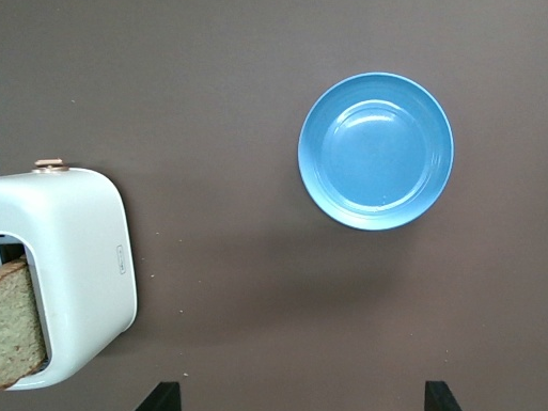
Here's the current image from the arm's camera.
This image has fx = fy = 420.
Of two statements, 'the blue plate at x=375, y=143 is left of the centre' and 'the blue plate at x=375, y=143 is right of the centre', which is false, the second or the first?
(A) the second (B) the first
(B)
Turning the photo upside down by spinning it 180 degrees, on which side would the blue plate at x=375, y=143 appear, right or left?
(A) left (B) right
(A)
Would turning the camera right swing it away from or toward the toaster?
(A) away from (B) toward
(A)
